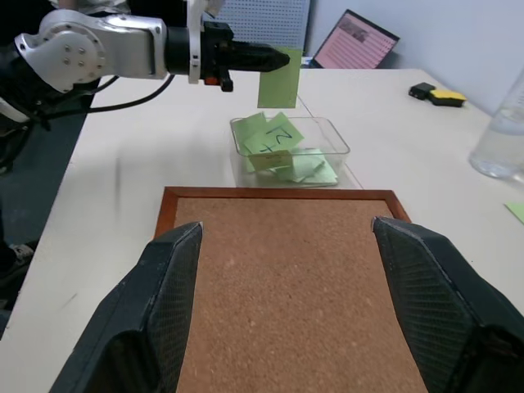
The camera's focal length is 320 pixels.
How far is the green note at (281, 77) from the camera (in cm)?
38.6
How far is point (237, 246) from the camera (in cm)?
32.6
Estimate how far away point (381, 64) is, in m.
0.895
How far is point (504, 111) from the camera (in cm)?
43.5
